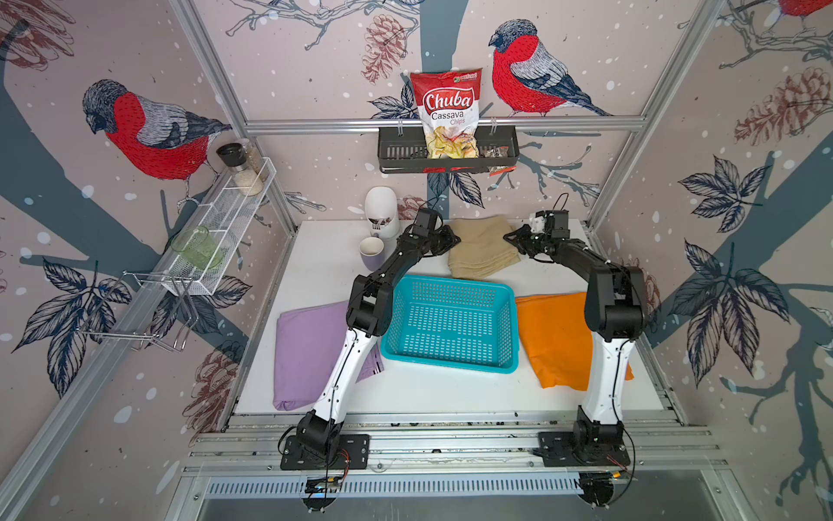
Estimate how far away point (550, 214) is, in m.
0.876
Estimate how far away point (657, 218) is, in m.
0.929
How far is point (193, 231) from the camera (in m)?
0.716
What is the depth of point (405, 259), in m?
0.811
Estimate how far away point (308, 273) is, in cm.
112.0
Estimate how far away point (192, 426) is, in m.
0.765
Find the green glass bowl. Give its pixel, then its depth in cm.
(197, 245), 68.4 cm
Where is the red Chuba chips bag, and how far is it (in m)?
(447, 101), 0.813 m
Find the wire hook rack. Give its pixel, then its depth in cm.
(160, 309), 68.7 cm
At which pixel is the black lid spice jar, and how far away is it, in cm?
(234, 155), 79.8 cm
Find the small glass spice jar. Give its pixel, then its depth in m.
(255, 159), 0.870 m
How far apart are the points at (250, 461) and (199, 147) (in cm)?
78.0
